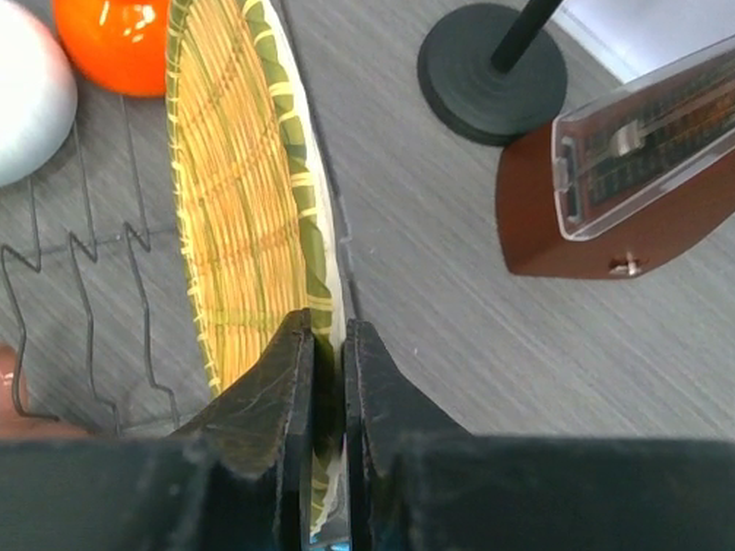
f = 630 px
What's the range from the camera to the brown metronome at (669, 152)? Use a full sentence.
The z-distance from the camera to the brown metronome at (669, 152) is 12.2 in.

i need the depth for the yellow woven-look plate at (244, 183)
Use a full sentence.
The camera is separated from the yellow woven-look plate at (244, 183) by 7.8 in.

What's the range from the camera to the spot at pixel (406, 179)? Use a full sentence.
Seen from the camera, the spot at pixel (406, 179) lies at a depth of 16.9 in.

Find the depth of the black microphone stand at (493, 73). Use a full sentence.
Looking through the camera, the black microphone stand at (493, 73) is about 17.4 in away.

